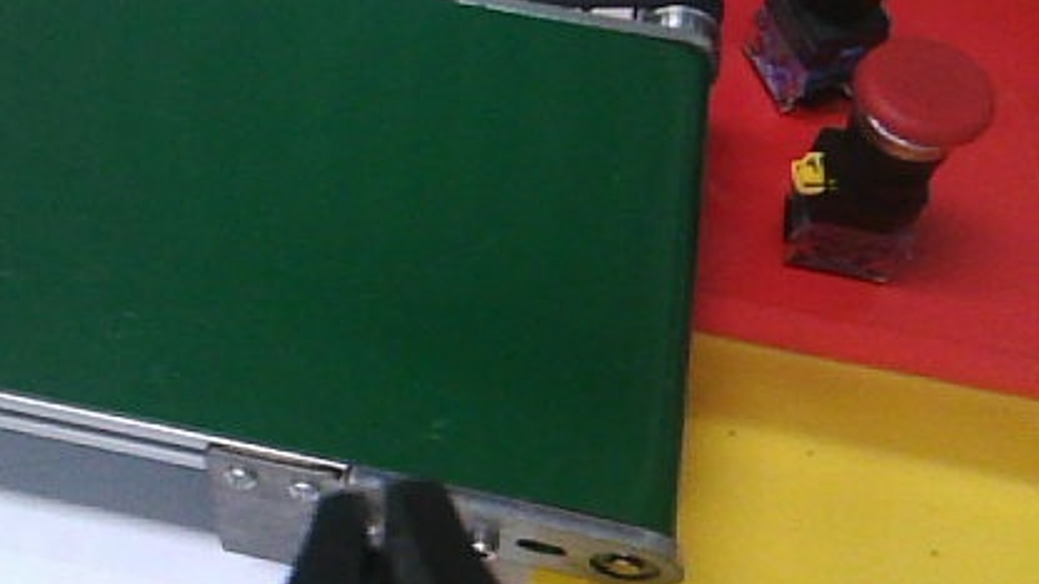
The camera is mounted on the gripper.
For a two-finger grasp, how wide is the red button near x=915, y=86? Use cm. Digits only.
Answer: 3.6
Estimate the camera's range to the red tray near x=1037, y=290. Use cm. Digits only.
Answer: 39.9
Give the 3D distance separating the red tray near x=1037, y=290 and the red button near x=915, y=86. Use cm. Digits only.
Answer: 10.3
Where along the depth axis is the red button near x=915, y=86, counting from the camera? Use cm. Digits only.
Answer: 34.3
